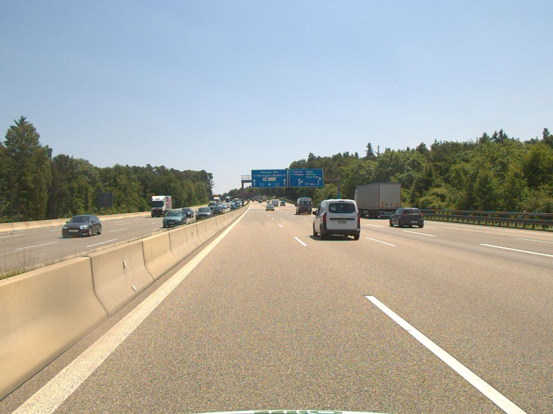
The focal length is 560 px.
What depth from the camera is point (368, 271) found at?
13239 millimetres

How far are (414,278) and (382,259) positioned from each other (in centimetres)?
423

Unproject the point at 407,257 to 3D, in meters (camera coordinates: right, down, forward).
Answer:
(3.94, 1.45, 16.84)

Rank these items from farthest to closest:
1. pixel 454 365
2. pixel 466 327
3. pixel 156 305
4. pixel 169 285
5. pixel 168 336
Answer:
pixel 169 285 → pixel 156 305 → pixel 466 327 → pixel 168 336 → pixel 454 365

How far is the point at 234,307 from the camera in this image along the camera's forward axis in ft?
27.9

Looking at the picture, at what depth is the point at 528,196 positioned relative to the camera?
167 feet

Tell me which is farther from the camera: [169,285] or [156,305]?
[169,285]

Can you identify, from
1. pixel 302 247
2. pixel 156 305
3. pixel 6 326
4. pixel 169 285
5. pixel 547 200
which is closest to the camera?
pixel 6 326

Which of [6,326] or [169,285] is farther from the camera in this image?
[169,285]

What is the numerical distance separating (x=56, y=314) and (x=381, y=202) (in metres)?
58.4

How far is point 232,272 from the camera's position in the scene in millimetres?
12975

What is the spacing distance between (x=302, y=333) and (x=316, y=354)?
989 millimetres

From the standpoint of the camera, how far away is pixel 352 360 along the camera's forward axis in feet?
18.6

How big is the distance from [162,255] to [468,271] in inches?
283

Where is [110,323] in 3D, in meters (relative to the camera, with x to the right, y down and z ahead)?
(-2.17, 1.45, 7.24)

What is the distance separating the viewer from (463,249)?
762 inches

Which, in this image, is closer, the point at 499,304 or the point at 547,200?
the point at 499,304

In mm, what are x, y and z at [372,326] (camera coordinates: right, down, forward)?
(1232, 1467, 7225)

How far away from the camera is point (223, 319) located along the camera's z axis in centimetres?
753

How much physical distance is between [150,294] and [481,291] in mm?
5925

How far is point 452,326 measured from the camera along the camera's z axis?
7.19m

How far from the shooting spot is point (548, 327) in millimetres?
7169

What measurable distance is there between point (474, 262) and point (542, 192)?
38.3 metres
